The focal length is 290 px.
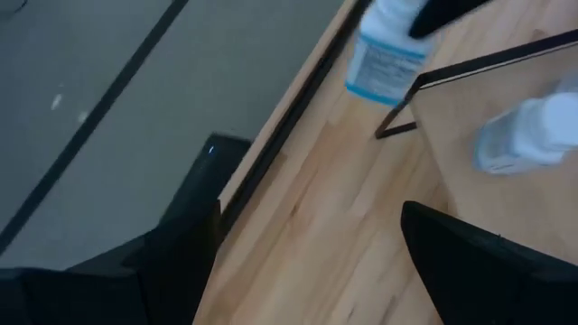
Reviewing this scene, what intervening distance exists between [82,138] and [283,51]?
1043 millimetres

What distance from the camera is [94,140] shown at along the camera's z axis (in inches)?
54.05

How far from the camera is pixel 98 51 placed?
4.832 ft

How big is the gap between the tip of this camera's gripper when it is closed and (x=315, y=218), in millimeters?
318

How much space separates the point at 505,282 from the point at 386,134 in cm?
39.1

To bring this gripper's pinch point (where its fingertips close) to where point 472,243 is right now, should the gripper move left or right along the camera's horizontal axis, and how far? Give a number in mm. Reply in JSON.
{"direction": "right", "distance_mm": 36}

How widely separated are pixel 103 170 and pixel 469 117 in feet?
4.88

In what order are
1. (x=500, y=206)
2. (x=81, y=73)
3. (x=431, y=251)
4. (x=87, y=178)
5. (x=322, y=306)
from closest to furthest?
(x=431, y=251)
(x=500, y=206)
(x=322, y=306)
(x=87, y=178)
(x=81, y=73)

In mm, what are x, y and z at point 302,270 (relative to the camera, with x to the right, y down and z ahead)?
(17, 147, 408)

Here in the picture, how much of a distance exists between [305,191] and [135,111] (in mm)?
1264

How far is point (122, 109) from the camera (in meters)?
1.40

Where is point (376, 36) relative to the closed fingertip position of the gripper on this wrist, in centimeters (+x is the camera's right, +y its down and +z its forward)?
(4.3, -10.0, 7.3)

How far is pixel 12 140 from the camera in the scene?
54.89 inches

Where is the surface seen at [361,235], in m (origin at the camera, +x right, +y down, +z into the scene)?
(0.100, 0.099, 0.412)

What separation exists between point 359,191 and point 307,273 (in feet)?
0.45

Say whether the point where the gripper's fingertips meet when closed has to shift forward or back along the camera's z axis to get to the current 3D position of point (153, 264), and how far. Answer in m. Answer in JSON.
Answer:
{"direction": "back", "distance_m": 0.048}

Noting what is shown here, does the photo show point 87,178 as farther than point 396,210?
Yes

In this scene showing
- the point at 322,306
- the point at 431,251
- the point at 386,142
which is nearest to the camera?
the point at 431,251

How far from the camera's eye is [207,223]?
0.290 feet

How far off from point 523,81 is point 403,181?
0.611ft

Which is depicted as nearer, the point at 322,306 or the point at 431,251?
the point at 431,251

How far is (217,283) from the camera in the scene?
1.348 ft

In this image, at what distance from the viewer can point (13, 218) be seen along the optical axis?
1320mm

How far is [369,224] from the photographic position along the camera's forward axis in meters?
0.41

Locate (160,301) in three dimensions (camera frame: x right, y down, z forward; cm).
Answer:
(-2.9, 3.0, 6.4)

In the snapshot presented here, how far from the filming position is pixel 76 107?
4.635 feet
